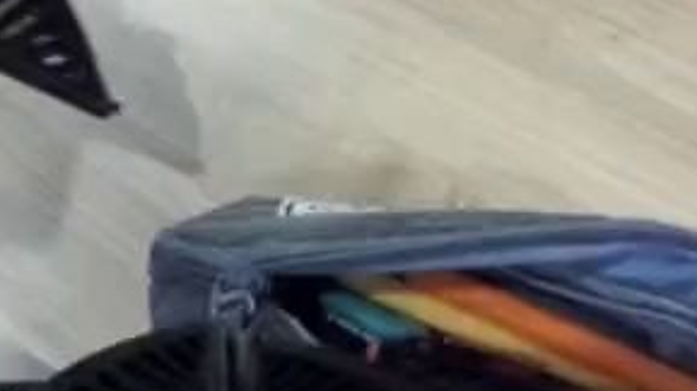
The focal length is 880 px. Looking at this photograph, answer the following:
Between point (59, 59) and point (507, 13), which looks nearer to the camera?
point (59, 59)

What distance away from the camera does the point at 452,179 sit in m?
0.323

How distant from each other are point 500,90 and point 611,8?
0.154 feet

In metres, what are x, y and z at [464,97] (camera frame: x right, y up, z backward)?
(0.040, 0.035, -0.330)

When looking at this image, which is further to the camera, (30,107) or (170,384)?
(30,107)

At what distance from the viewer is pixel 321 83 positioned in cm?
33.8

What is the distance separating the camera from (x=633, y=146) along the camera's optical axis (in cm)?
31.9

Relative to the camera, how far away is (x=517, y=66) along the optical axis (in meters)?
0.331

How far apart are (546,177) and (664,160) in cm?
3.8

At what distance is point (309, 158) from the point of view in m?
0.332

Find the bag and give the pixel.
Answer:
[575, 363]

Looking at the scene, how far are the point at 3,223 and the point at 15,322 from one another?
0.134ft

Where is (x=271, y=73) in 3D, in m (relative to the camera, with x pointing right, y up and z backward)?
(-0.030, 0.046, -0.342)

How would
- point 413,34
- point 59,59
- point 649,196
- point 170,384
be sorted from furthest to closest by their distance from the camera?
1. point 413,34
2. point 649,196
3. point 59,59
4. point 170,384

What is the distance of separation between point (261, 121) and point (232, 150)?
0.015m

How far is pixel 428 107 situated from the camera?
331 mm

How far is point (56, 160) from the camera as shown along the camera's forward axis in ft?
1.129

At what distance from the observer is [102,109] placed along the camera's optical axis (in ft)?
0.832
